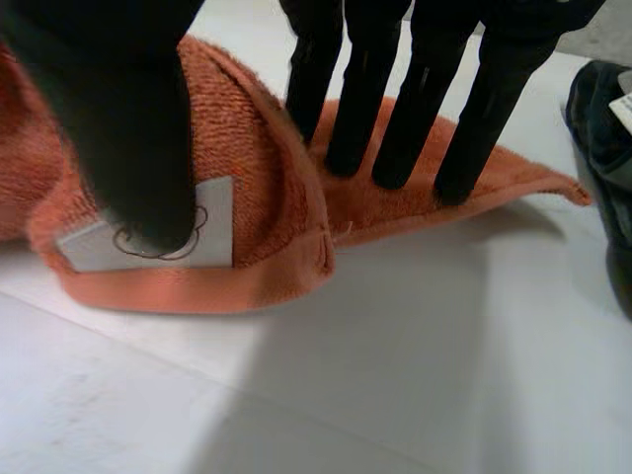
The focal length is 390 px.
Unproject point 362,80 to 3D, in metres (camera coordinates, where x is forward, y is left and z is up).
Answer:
(0.132, -0.017, 0.052)

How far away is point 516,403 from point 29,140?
0.184m

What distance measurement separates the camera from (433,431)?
12.0 centimetres

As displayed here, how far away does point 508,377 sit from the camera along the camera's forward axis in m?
0.136

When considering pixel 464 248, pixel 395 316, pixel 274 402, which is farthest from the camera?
pixel 464 248

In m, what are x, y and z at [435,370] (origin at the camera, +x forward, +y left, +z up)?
(0.135, -0.043, -0.048)

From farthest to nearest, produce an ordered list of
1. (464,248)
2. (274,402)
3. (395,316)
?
1. (464,248)
2. (395,316)
3. (274,402)

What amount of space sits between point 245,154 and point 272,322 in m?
0.062

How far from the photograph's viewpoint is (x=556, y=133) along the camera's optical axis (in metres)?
0.288

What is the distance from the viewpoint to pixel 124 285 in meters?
0.138

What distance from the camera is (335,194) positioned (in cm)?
18.1

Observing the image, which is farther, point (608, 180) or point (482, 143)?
point (608, 180)

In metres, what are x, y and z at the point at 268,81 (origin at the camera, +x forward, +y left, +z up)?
(0.301, 0.035, 0.118)

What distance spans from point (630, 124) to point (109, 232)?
23.7 centimetres

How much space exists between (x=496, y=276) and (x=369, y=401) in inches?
3.39

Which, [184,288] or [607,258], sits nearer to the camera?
[184,288]

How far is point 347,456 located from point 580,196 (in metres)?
0.151

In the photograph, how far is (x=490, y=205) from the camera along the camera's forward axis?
6.87 inches

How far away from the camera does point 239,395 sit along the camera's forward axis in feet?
0.400

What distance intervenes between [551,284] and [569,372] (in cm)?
4.4

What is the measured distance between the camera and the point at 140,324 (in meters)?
0.136

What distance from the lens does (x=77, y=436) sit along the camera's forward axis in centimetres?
10.8

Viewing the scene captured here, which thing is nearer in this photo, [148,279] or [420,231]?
[148,279]
